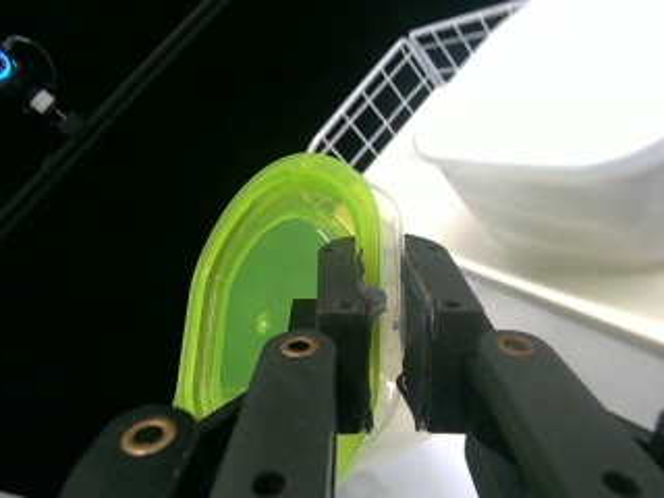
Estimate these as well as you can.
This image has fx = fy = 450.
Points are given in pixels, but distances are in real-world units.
As the crow flies, the spot at column 584, row 266 to the spot at column 644, row 374 is 2 inches.
From the viewpoint of this photo, the spot at column 235, row 34 is 45 inches away.
The distance from the spot at column 177, row 142 to the spot at column 451, row 106 is 40 inches.
The spot at column 451, row 106 appears at a camera distance of 8 inches.
The range from the camera to the spot at column 131, row 360 is 46 inches.
The spot at column 131, row 360 lies at a distance from the spot at column 611, row 320 of about 48 inches.
